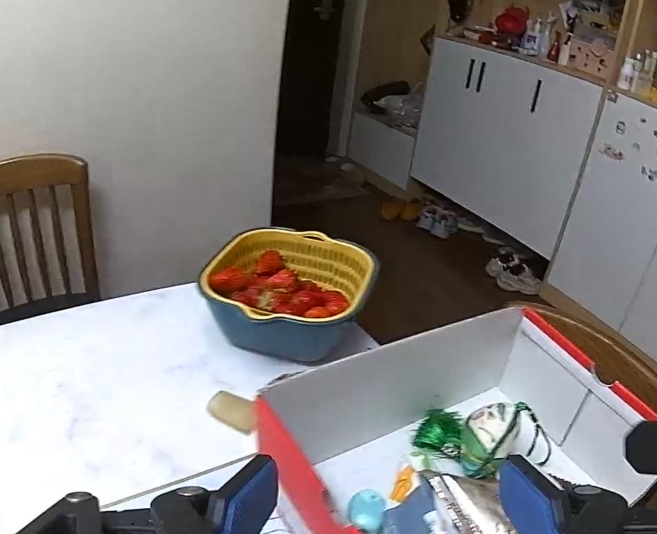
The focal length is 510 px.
what's the real distance pixel (x=289, y=211) to the red-edged box near (x=327, y=505)
Answer in centimeters. Digits only.
Answer:
242
I'd like to know the distance between pixel (x=417, y=129) and pixel (x=391, y=101). Answer in centimeters. Digits only.
Answer:
32
Need to know how much deeper pixel (x=96, y=198) is than the red-edged box near (x=327, y=505). Answer in centimeters. Digits only.
Answer:
90
I want to know how far pixel (x=351, y=201) is from the camera. Answer in centimeters. Digits only.
Answer:
282
Looking at this photo, what's the depth of pixel (x=417, y=129)? Answer in centimeters. Digits only.
Answer:
266
